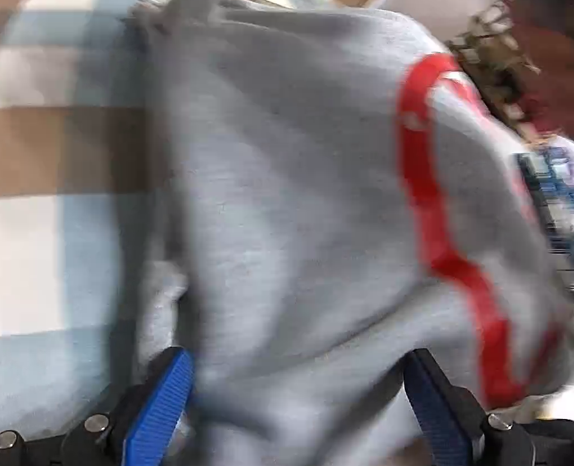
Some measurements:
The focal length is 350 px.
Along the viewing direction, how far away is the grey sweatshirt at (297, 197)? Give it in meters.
0.126 meters
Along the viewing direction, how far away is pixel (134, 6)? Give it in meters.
0.205 meters
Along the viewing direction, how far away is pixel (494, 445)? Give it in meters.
0.057 meters
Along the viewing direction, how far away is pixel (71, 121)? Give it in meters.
0.139 meters
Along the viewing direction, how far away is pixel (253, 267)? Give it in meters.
0.112 meters
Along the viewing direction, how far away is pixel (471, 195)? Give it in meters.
0.133 meters
